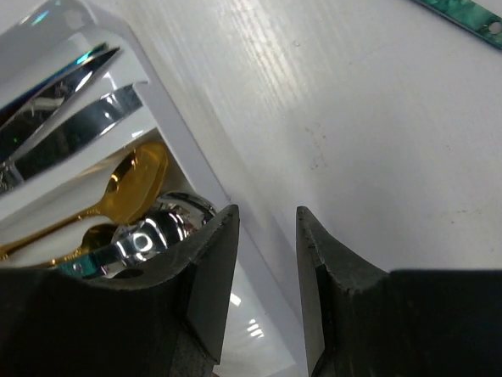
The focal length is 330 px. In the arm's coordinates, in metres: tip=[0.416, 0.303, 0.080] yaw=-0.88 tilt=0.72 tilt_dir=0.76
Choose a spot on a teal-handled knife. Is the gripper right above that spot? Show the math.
Teal-handled knife: at (441, 3)
Where the gripper would land: (276, 186)
Gap right in the picture ≈ 0.090 m
Gap up in the picture ≈ 0.102 m
Picture right, in the arm's axes = (cos(yaw), sin(yaw)) = (cos(-0.88), sin(-0.88)) = (0.637, -0.771)
Picture up, in the arm's axes = (-sin(yaw), cos(yaw)) = (0.771, 0.637)
Move = gap right * picture right + gap up * picture up = 0.090 * (0.637, -0.771) + 0.102 * (0.771, 0.637) = (0.136, -0.004) m
Target = tip + move = (0.416, 0.303) + (0.136, -0.004) = (0.552, 0.299) m
Length of the move = sqrt(0.136^2 + (-0.004)^2) = 0.136 m
Lined up (within 0.02 m)? 0.136 >= 0.02, so no
